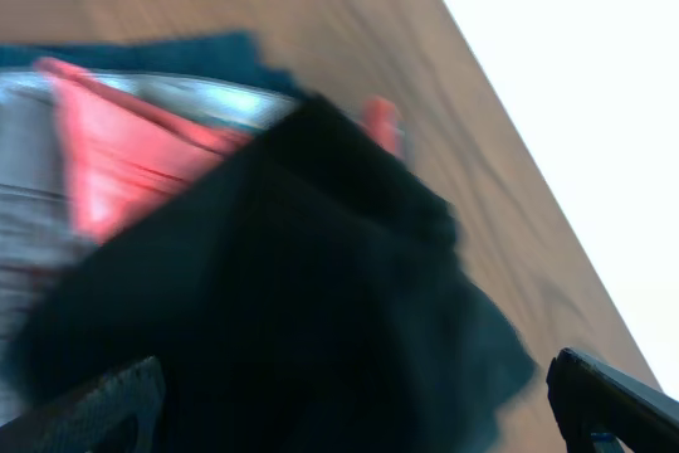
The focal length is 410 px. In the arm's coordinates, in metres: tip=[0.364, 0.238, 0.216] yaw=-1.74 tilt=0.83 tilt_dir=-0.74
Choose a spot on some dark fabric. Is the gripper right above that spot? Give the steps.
Dark fabric: pixel (219, 55)
Where the gripper would land: (194, 332)
Error right in the picture ~ 0.000 m
Error up in the picture ~ 0.218 m
Picture right, in the arm's axes = (cos(yaw), sin(yaw)) = (cos(-1.74), sin(-1.74)) = (-0.168, -0.986)
Picture up, in the arm's axes = (-sin(yaw), cos(yaw)) = (0.986, -0.168)
Move = error right * picture right + error up * picture up = 0.000 * (-0.168, -0.986) + 0.218 * (0.986, -0.168) = (0.215, -0.037) m
New position = tip + move = (0.364, 0.238) + (0.215, -0.037) = (0.579, 0.201) m
Distance to move = sqrt(0.215**2 + (-0.037)**2) = 0.218 m
Lined up (within 0.02 m)? 0.218 >= 0.02, so no
